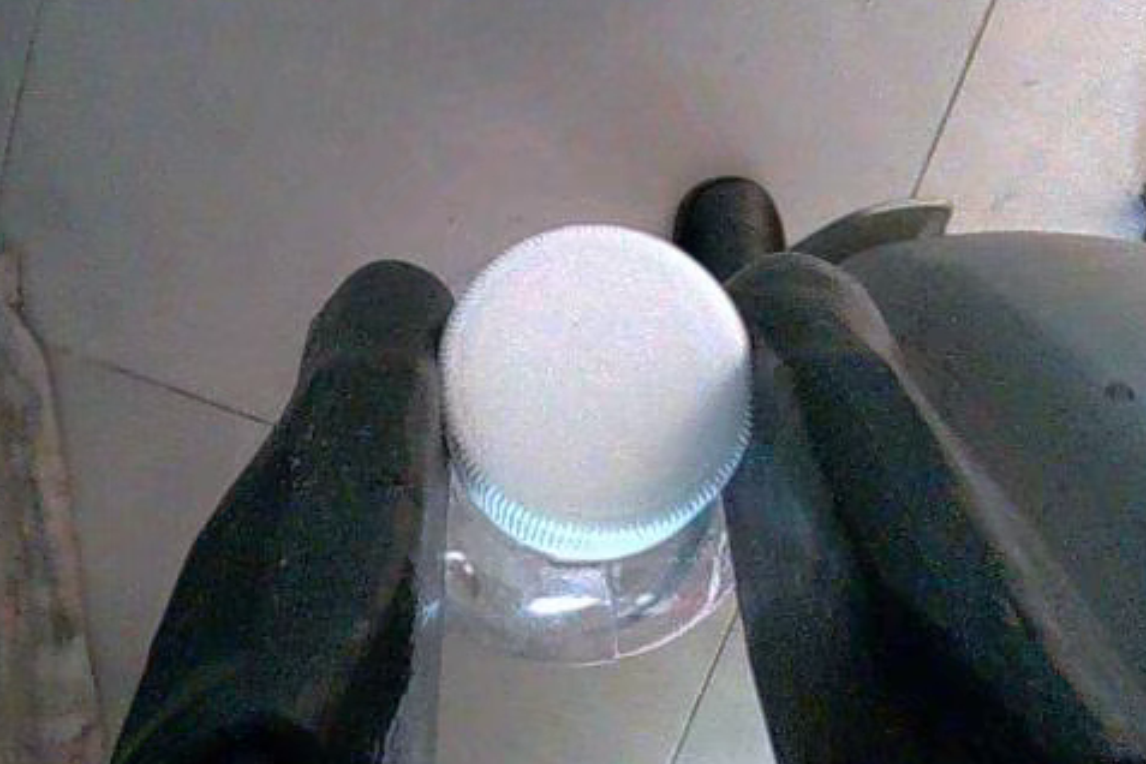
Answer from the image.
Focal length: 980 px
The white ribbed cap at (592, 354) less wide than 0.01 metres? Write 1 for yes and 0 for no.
0
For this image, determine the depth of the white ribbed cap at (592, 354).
84 millimetres
